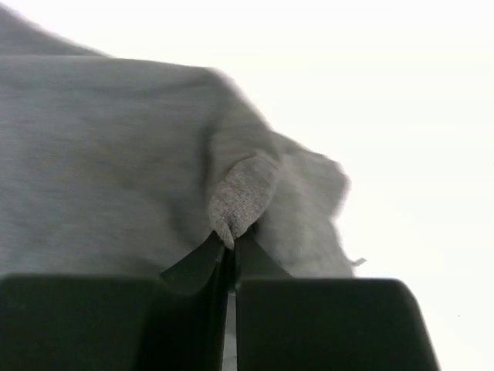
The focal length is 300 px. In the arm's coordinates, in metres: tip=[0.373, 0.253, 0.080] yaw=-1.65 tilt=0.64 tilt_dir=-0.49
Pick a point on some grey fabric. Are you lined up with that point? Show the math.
Grey fabric: at (239, 197)
Spot straight below the gripper: (210, 185)
Offset right in the picture: about -0.001 m
Offset up in the picture: about 0.018 m, after correcting for the viewing angle (in raw pixels, the point is below the landing spot)
Picture right, in the arm's axes = (cos(yaw), sin(yaw)) = (cos(-1.65), sin(-1.65)) = (-0.079, -0.997)
Picture up, in the arm's axes = (-sin(yaw), cos(yaw)) = (0.997, -0.079)
Move = offset right * picture right + offset up * picture up = -0.001 * (-0.079, -0.997) + 0.018 * (0.997, -0.079) = (0.018, 0.000) m
Goal = tip + move = (0.373, 0.253) + (0.018, 0.000) = (0.391, 0.253) m
Distance to move = sqrt(0.018^2 + 0.000^2) = 0.018 m
Lined up (within 0.02 m)? 0.018 < 0.02, so yes
